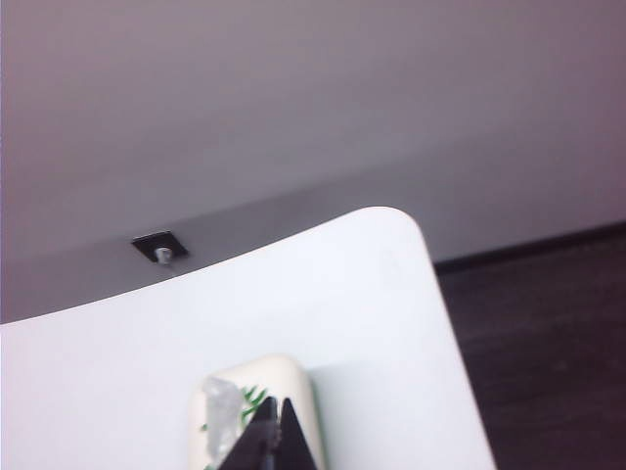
Q: Depth check: which is nearer the camera, the foam mahjong @ [288, 387] or the point at [218, 334]?
[A] the point at [218, 334]
[B] the foam mahjong @ [288, 387]
A: [B] the foam mahjong @ [288, 387]
Q: Quick one: depth of the point at [409, 81]?
[A] 70.8 centimeters
[B] 43.9 centimeters
A: [A] 70.8 centimeters
Q: I need to know: is the point at [211, 24] over 37 centimeters from the camera?
[A] No
[B] Yes
A: [B] Yes
